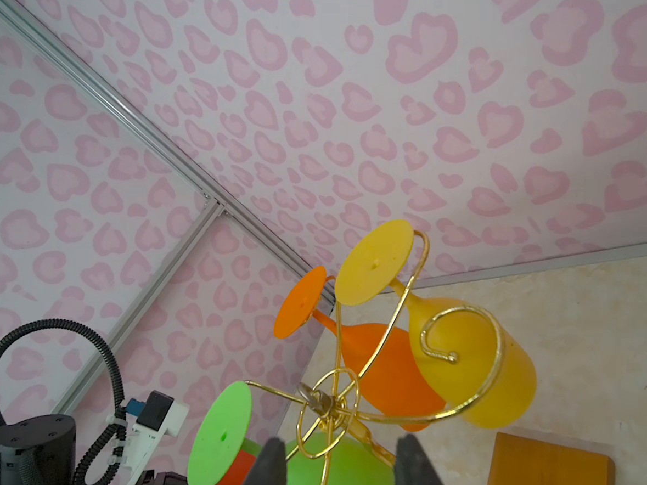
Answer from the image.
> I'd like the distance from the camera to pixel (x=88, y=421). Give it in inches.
27.9 inches from the camera.
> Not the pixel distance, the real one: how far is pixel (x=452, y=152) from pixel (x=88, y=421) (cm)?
About 79.3 centimeters.
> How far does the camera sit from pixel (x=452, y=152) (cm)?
Roughly 54.0 centimeters.
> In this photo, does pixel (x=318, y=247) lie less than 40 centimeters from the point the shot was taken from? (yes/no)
No.
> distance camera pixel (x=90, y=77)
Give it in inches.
I'd say 31.1 inches.
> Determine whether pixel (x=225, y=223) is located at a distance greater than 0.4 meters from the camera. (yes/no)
Yes.
